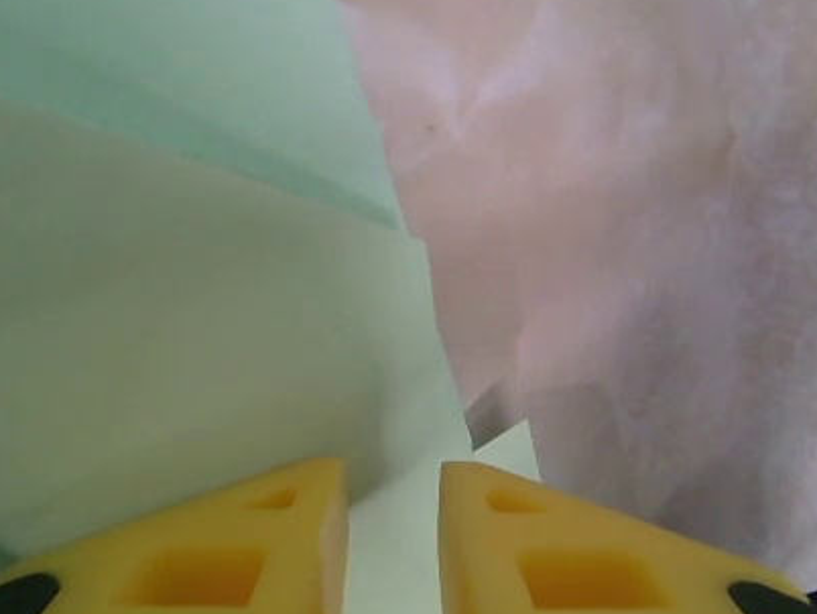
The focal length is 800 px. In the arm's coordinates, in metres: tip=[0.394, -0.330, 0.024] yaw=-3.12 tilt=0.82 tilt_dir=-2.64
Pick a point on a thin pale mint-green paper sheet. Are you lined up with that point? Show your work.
Thin pale mint-green paper sheet: at (37, 328)
Where the gripper would land if lowered straight down: (358, 477)
Offset right in the picture ≈ -0.037 m
Offset up in the picture ≈ 0.026 m
Picture right, in the arm's axes = (cos(yaw), sin(yaw)) = (cos(-3.12), sin(-3.12)) = (-1.000, -0.022)
Picture up, in the arm's axes = (-sin(yaw), cos(yaw)) = (0.022, -1.000)
Move = offset right × picture right + offset up × picture up = -0.037 × (-1.000, -0.022) + 0.026 × (0.022, -1.000) = (0.038, -0.025) m
New position = tip + move = (0.394, -0.330) + (0.038, -0.025) = (0.432, -0.355) m
Distance to move = √(0.038² + (-0.025)²) = 0.045 m
Lined up (within 0.02 m)? 0.045 ≥ 0.02, so no
